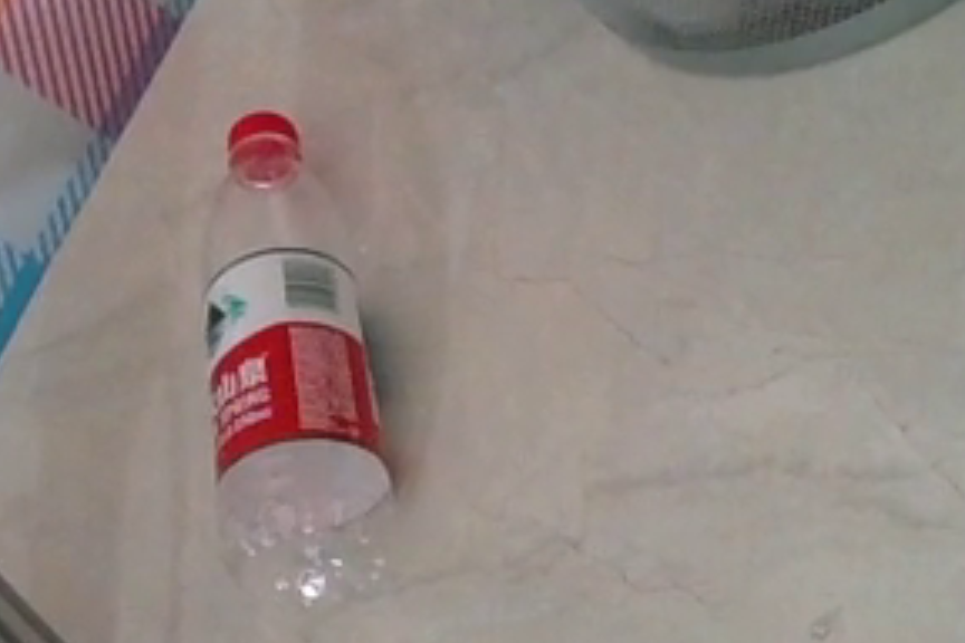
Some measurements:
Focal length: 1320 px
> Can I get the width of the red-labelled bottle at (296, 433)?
58 millimeters or so.
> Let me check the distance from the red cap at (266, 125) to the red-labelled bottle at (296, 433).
Estimated: 181 millimeters.
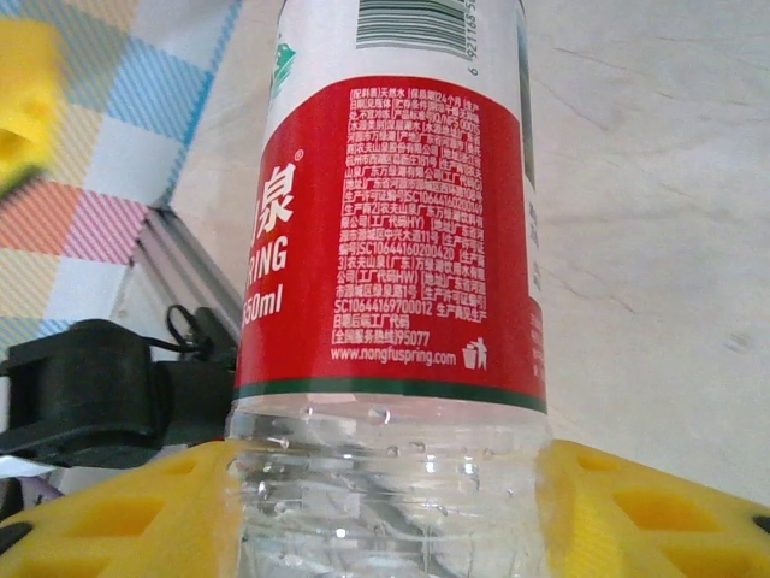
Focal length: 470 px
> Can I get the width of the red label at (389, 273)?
47 millimeters or so.
